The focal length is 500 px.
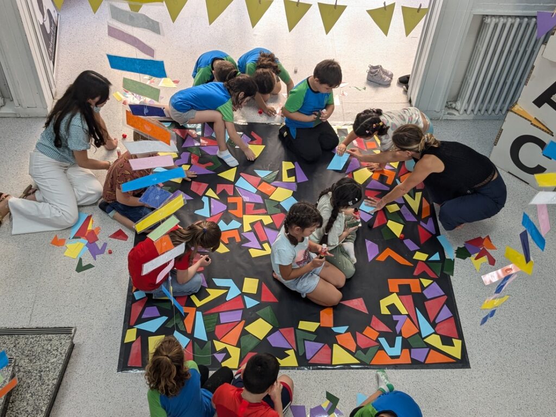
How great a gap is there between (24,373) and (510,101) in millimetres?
3947

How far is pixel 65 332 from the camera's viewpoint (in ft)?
8.57

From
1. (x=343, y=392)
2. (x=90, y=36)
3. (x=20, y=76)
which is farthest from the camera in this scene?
(x=90, y=36)

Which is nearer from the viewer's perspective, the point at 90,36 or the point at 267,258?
the point at 267,258

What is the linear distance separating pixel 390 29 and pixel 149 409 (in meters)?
4.23

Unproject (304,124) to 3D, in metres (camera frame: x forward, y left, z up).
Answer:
(3.71, -0.20, 0.63)

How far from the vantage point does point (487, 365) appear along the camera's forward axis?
2668 mm

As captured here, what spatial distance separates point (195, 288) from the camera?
9.25ft

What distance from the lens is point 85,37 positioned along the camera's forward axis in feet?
15.0

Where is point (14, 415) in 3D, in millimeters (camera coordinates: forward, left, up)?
(2316, 1230, -969)

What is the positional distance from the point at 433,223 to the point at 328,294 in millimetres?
1018

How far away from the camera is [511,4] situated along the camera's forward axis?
3521mm

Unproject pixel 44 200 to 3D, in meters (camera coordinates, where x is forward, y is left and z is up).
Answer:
(3.13, 1.47, 0.05)

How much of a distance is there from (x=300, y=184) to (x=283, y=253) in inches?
40.1

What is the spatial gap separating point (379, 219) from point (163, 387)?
193cm

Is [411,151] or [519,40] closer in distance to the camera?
[411,151]

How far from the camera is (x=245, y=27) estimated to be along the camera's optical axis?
484cm

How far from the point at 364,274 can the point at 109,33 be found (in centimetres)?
206

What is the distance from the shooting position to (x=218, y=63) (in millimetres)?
3646

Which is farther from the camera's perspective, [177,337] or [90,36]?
[90,36]

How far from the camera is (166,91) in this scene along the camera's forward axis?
4.12 metres

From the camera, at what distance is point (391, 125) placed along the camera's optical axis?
3348 mm

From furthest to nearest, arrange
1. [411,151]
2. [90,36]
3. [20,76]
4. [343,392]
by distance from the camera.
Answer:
[90,36]
[20,76]
[411,151]
[343,392]
